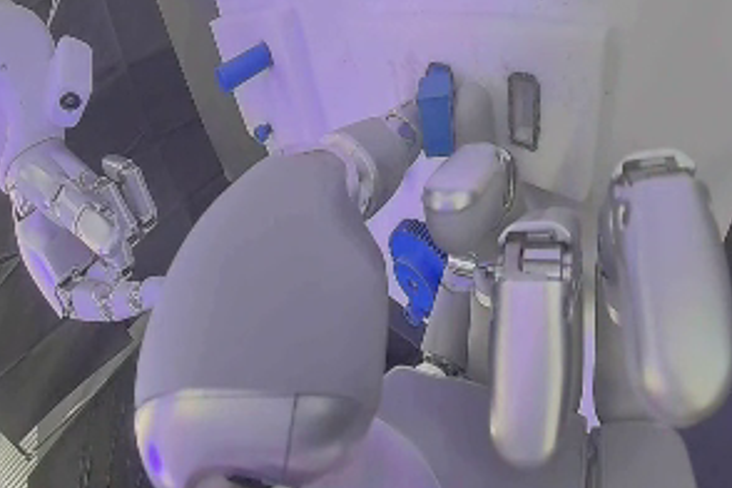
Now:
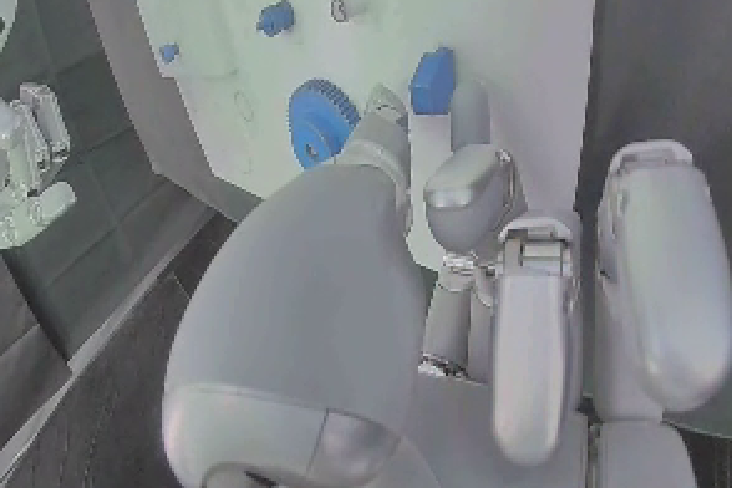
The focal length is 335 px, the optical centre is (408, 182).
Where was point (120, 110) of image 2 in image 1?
[189, 99]
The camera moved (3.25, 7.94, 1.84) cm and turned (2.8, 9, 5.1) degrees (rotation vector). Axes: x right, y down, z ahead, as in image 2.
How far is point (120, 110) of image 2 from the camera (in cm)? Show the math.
Same point in image 1: (189, 99)
Lens distortion: too large to triangulate
Estimated depth ≈ 85.7 cm
